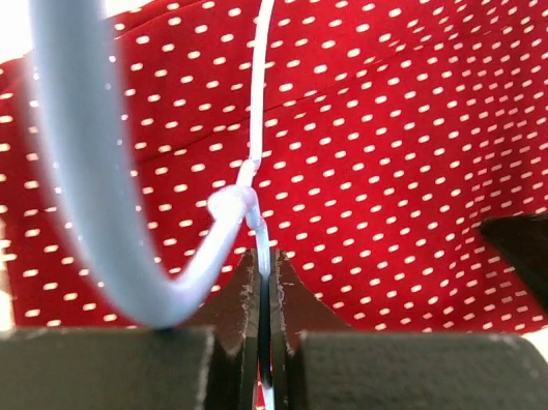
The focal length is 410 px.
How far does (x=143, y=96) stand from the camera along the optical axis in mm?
183

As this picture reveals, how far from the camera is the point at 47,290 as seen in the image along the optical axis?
18.8 centimetres

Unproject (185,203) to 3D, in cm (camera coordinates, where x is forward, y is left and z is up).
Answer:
(20.3, 4.4, 0.1)

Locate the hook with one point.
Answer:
(81, 157)

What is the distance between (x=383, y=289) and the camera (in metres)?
0.229

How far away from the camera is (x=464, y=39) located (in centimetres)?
23.1

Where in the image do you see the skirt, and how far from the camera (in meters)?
[402, 116], 0.227 meters

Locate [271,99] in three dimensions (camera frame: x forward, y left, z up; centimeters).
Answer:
(21.0, 0.1, 5.3)

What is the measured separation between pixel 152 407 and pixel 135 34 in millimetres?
176

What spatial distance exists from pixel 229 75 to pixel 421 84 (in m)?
0.107

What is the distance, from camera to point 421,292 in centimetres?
23.5

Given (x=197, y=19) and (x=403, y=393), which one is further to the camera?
(x=197, y=19)

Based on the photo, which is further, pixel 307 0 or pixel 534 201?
pixel 534 201

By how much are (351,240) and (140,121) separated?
124 millimetres

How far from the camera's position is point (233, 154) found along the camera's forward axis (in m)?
0.209

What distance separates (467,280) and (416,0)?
15.9cm

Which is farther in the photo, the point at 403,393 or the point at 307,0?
the point at 307,0

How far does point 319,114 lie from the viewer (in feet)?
0.717

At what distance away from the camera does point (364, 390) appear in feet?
0.106
